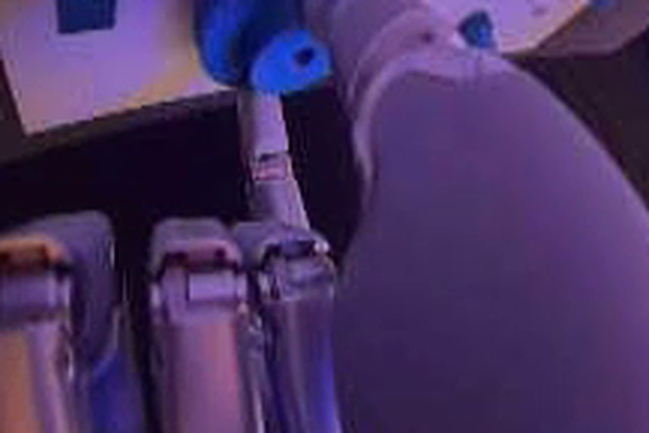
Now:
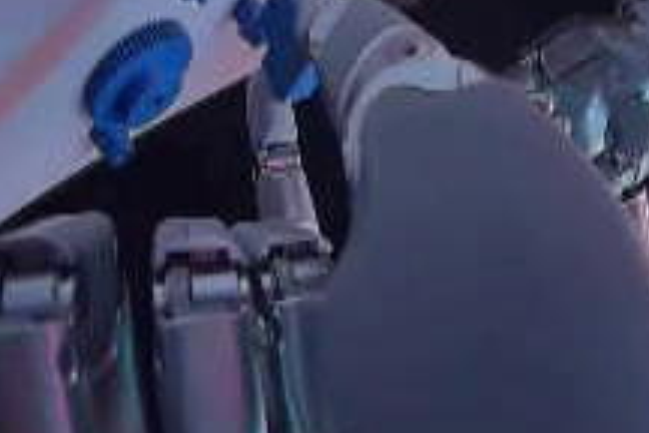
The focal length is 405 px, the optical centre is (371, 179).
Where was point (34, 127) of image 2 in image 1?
out of view
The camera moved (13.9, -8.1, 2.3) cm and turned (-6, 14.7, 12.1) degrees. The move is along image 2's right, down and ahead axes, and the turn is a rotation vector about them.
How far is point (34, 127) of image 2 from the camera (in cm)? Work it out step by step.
Match in image 1: out of view, so can't triangulate
Depth ≈ 15.2 cm
